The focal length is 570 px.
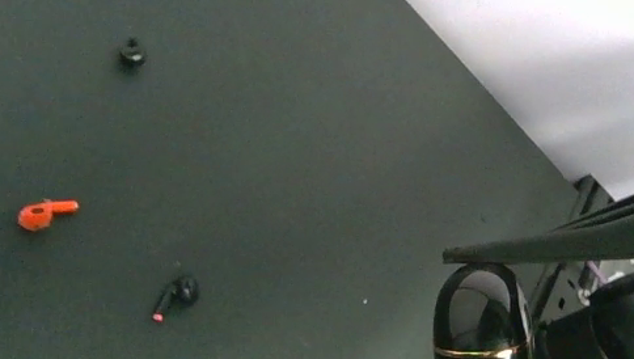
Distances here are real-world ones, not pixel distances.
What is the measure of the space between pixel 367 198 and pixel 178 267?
0.18m

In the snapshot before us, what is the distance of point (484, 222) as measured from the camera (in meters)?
0.55

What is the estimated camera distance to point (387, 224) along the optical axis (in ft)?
1.58

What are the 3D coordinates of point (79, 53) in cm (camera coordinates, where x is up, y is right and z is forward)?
(8.8, -16.4, 40.9)

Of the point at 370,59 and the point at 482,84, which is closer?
the point at 370,59

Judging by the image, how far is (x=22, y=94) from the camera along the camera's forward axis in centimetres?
37.1

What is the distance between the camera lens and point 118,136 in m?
0.39

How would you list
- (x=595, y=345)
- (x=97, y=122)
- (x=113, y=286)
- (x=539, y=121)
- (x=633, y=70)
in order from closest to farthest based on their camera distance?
(x=113, y=286) → (x=97, y=122) → (x=595, y=345) → (x=633, y=70) → (x=539, y=121)

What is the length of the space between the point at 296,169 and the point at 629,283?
27.1cm

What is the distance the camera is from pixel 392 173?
0.52 metres

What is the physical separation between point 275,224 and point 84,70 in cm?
16.9

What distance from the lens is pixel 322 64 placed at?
1.792ft

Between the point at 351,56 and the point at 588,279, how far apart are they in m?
0.33

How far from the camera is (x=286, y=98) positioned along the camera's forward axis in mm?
495

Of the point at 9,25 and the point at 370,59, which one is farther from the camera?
the point at 370,59

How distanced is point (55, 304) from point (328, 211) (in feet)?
0.67

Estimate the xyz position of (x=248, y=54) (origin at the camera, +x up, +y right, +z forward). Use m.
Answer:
(0.109, -0.059, 0.499)

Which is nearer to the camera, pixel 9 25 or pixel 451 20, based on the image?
pixel 9 25

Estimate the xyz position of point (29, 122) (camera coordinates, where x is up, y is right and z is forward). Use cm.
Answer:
(3.5, -17.5, 36.4)

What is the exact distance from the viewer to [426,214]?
1.685 feet

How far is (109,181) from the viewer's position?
0.37 metres

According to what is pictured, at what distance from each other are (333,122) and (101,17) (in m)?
0.20

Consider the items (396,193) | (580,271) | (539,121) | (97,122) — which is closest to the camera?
(97,122)
